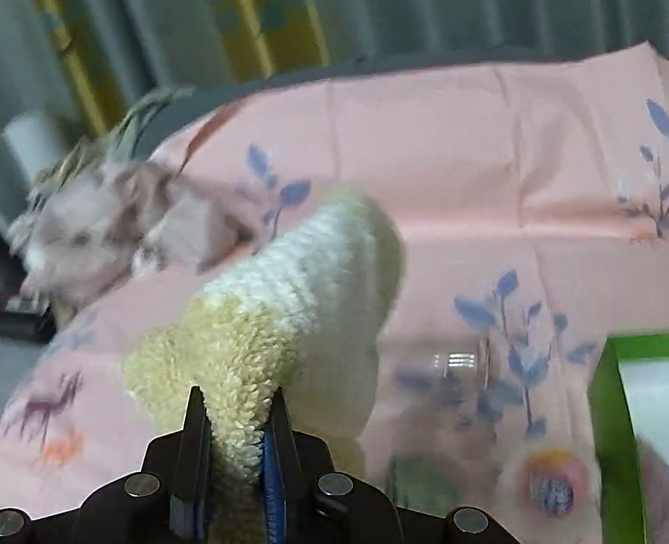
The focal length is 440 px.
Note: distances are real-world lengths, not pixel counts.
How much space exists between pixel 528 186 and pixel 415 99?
0.605 feet

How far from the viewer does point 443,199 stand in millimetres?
577

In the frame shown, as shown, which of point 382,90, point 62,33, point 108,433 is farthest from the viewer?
point 62,33

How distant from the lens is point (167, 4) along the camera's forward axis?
2.736 feet

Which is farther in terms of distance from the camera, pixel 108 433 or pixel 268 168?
pixel 268 168

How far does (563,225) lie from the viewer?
53.9cm

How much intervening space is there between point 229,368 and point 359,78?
580 millimetres

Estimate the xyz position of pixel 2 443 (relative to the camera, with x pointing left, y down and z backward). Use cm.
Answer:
(37.6, 20.4, -38.3)

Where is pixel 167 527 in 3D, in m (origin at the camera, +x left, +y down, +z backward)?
(0.027, 0.045, -0.064)

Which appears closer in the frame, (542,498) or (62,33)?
(542,498)

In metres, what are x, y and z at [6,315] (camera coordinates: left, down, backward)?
(1.076, 0.142, -1.179)

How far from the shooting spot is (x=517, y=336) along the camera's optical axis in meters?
0.42

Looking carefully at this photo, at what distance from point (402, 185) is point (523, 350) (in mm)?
274

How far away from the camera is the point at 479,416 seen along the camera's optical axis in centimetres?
36.0

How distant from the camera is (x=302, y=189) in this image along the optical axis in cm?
61.5

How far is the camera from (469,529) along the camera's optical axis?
0.219ft

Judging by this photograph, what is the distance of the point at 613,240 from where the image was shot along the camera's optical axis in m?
0.50

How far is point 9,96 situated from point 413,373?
1.36 meters

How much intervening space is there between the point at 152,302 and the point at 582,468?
0.53m

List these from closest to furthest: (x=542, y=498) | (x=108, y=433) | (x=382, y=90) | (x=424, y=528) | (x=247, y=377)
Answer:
(x=424, y=528), (x=247, y=377), (x=542, y=498), (x=108, y=433), (x=382, y=90)

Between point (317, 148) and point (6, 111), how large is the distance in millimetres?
1121

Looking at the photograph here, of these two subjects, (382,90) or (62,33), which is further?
(62,33)

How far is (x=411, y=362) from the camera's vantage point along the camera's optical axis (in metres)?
0.42
